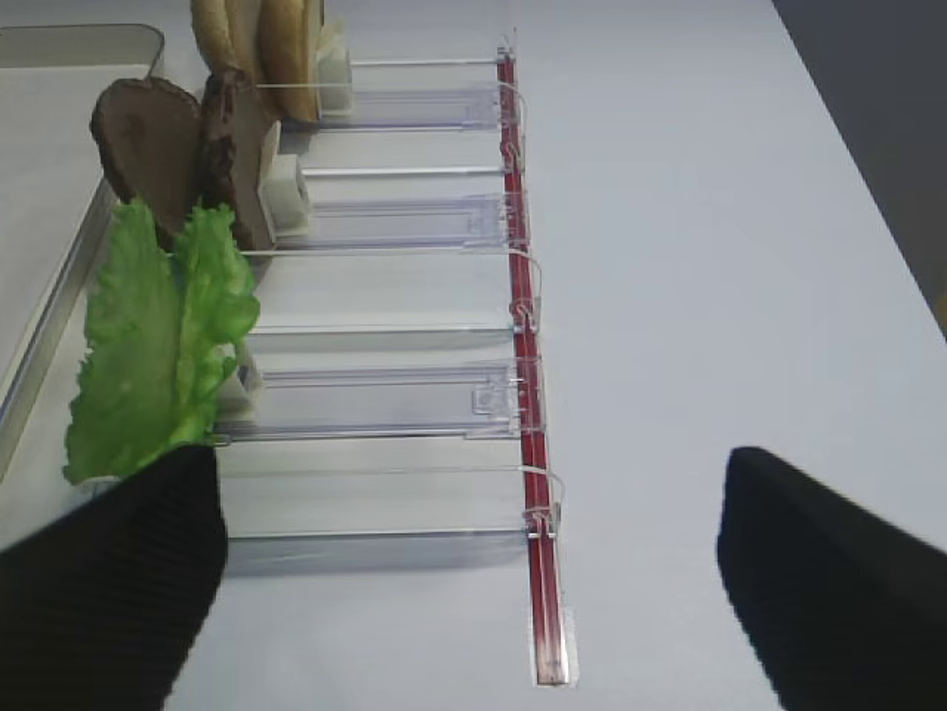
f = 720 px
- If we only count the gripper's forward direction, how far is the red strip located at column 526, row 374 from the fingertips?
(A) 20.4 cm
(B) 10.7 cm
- A
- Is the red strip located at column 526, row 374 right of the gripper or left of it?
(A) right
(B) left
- A
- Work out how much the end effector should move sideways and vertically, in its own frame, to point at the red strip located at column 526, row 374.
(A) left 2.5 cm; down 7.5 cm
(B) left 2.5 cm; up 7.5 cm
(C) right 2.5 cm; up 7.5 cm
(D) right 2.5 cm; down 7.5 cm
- D
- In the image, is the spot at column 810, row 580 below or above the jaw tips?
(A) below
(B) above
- A
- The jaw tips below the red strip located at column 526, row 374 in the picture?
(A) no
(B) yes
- B
